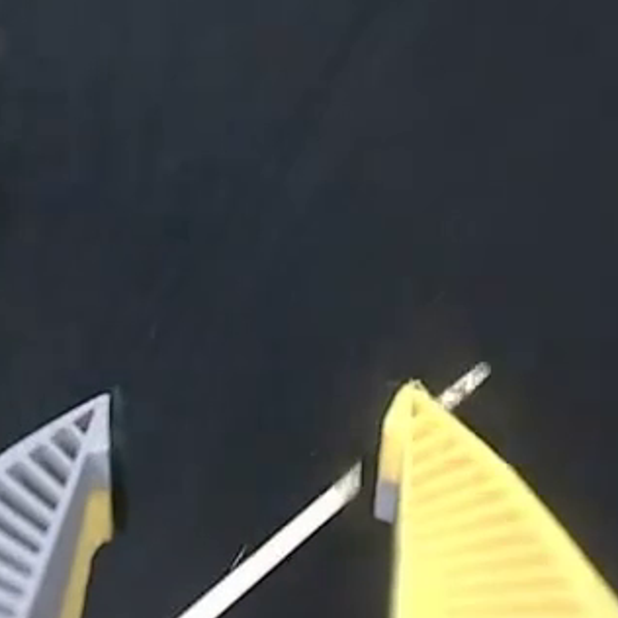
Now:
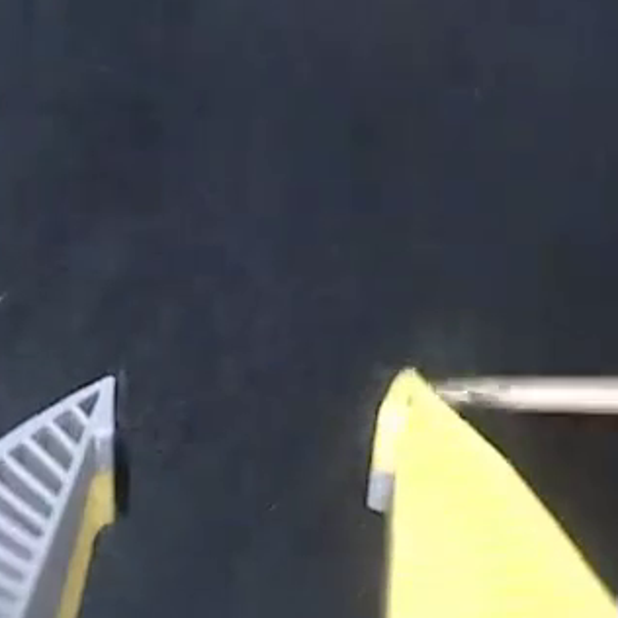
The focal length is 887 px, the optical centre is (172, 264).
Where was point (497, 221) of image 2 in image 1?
[291, 334]
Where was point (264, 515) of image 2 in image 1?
hidden
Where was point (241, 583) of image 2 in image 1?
out of view
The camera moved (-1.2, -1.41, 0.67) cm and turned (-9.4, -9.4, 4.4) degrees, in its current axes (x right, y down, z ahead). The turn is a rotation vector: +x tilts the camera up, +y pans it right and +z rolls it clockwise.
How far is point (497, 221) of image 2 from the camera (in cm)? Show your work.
In image 1: (291, 334)
Lens distortion: small
With the camera's turn undone = (291, 334) rotated by (9.4, 9.4, -4.4) degrees = (444, 172)
Parallax in x = 444 − 497 = -53 px
Pixels from centre = 444 − 172 = 272 px
Depth = (focal length × move right − pixels from centre × move ahead) ÷ parallax = (887 × (-1.2) − 272 × 0.67) ÷ (-53) = (-1064.4 − 182.24) ÷ (-53) = -1246.64 ÷ (-53) = 23.5 cm
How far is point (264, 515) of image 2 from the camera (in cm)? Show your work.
In image 1: hidden, so can't triangulate
Depth by eye ≈ 22.9 cm
